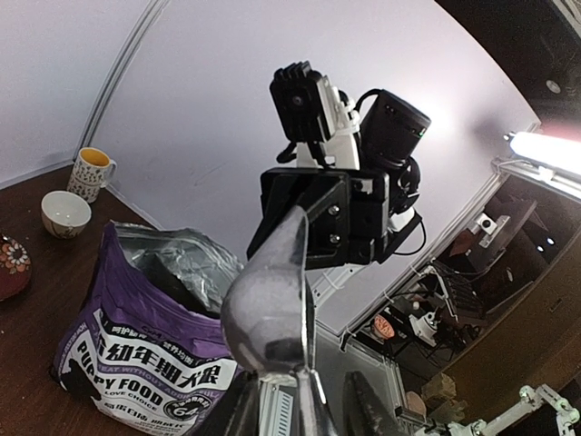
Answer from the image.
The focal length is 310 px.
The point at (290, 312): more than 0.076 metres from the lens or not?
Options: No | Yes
Yes
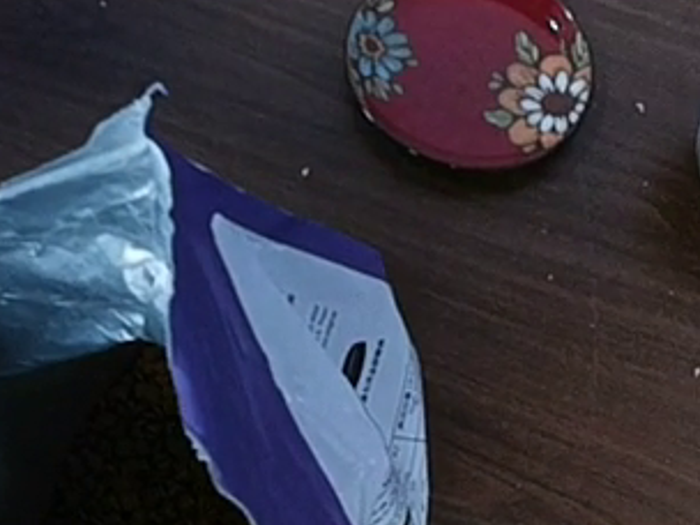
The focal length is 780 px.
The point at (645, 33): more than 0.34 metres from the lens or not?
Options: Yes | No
Yes
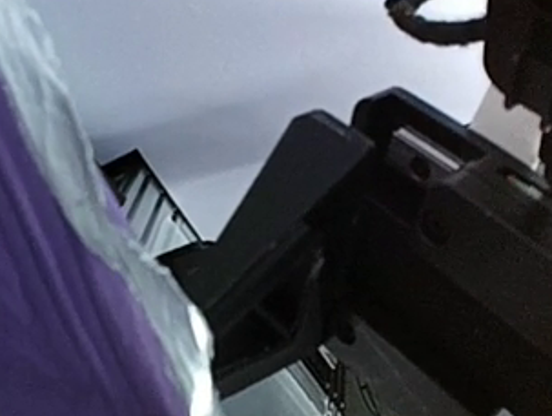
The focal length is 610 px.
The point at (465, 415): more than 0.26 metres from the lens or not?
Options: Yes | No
No
